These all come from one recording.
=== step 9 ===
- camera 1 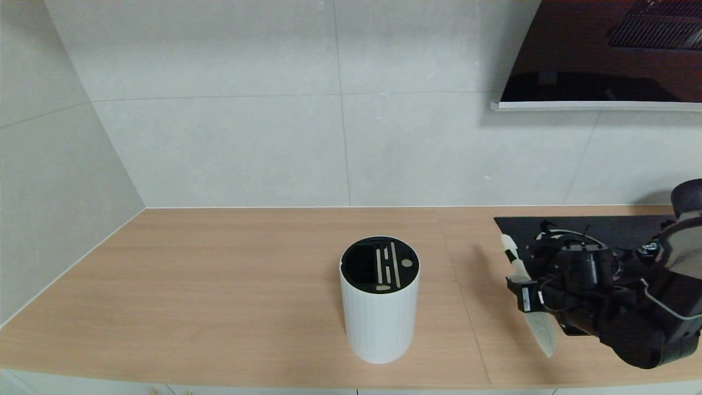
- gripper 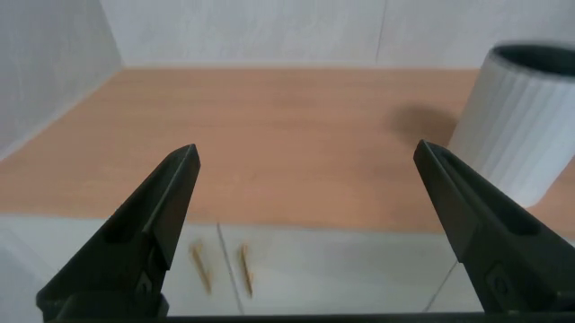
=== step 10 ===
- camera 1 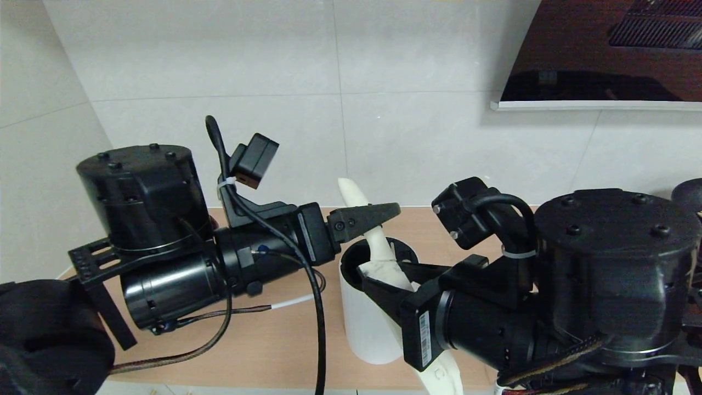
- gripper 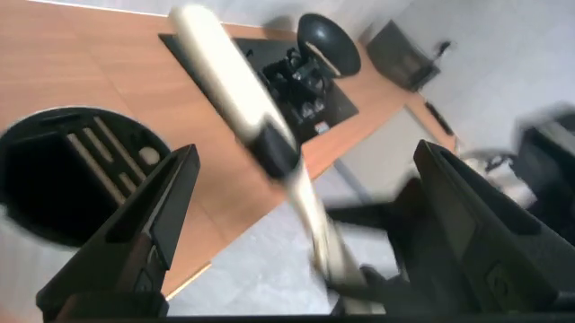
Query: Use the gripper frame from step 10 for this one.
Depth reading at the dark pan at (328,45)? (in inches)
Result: Maybe 43.3 in.
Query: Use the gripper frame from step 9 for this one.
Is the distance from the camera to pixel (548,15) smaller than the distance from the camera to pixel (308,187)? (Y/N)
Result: N.
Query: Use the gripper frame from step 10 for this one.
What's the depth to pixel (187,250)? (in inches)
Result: Pixel (187,250) sits about 18.2 in away.
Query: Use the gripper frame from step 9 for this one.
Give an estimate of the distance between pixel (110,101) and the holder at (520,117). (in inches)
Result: Straight line: 32.9 in.
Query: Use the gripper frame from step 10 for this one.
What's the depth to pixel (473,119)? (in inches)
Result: That's 69.2 in.
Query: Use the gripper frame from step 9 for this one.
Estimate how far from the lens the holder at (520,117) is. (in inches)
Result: 14.4 in from the camera.
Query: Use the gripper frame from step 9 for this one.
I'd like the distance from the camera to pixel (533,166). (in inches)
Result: 15.5 in, roughly.
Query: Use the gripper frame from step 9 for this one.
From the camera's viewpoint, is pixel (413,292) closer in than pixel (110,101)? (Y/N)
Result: Y.
